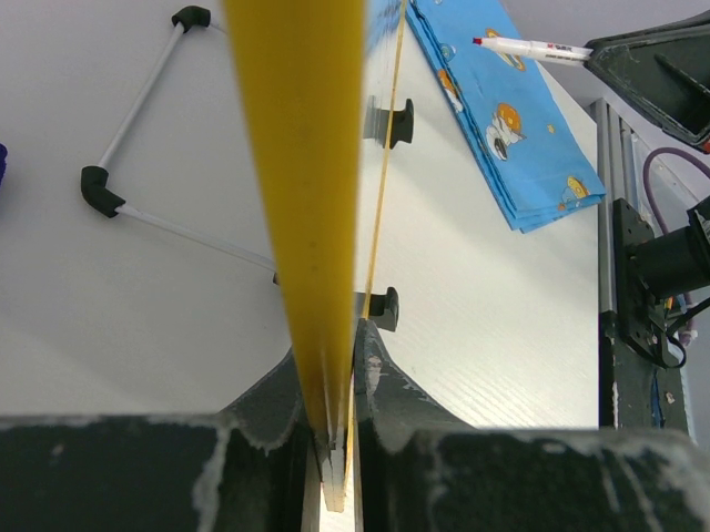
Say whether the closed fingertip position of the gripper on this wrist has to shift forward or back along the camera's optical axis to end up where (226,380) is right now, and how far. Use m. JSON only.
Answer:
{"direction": "forward", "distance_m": 0.076}

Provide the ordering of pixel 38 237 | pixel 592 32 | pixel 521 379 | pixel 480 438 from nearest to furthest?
pixel 480 438 → pixel 38 237 → pixel 521 379 → pixel 592 32

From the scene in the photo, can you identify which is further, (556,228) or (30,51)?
(556,228)

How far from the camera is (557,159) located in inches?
19.57

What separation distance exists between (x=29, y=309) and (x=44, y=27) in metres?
0.15

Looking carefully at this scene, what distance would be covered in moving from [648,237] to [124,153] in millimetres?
555

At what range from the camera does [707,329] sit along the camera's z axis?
0.59m

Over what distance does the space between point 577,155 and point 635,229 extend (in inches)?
4.28

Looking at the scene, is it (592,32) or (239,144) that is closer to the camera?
(239,144)

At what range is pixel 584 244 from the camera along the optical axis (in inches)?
19.35

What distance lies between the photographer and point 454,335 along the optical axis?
0.33m

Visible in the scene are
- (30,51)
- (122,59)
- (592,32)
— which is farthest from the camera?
(592,32)

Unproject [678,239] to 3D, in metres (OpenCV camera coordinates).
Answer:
(0.316, -0.025, 0.474)

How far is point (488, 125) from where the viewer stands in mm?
442

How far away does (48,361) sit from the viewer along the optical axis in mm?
185

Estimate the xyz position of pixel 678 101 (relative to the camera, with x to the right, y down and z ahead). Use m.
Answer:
(0.193, -0.098, 0.289)

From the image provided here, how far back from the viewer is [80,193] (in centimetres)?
21.7

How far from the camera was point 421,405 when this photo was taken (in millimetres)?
82

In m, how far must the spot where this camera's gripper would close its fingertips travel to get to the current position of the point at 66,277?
0.13

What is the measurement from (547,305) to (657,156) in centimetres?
48.7

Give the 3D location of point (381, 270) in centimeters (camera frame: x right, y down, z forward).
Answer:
(1.6, 0.3, 30.9)

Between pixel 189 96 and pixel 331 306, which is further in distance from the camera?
pixel 189 96

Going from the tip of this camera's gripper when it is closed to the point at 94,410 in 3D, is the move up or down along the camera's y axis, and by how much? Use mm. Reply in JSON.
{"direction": "down", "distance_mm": 39}

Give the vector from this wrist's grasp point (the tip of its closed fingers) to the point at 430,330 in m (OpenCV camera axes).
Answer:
(0.056, 0.024, 0.168)

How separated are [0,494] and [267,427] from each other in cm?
4.2

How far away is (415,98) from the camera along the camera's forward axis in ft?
1.34

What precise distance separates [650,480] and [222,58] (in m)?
0.32
